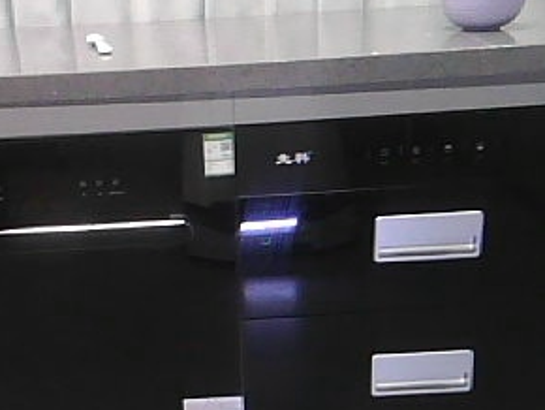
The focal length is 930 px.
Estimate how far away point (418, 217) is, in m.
1.395
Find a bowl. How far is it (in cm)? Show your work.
Location: (478, 8)
Edges: (444, 8), (521, 8)
Size in pixels = 521 − 444 = 77 px
True size ≈ 12.0 cm
Distance = focal length × true size ÷ size in pixels = 930 × 12.0 ÷ 77 = 144.9 cm
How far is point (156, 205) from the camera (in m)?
1.371
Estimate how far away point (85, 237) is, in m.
1.386
